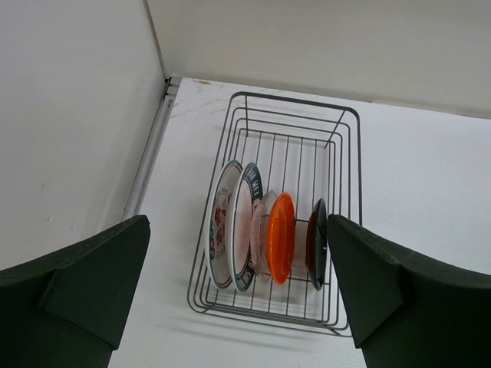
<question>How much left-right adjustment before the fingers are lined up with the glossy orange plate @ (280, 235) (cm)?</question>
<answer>6 centimetres right</answer>
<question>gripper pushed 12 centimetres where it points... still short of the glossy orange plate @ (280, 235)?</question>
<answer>yes</answer>
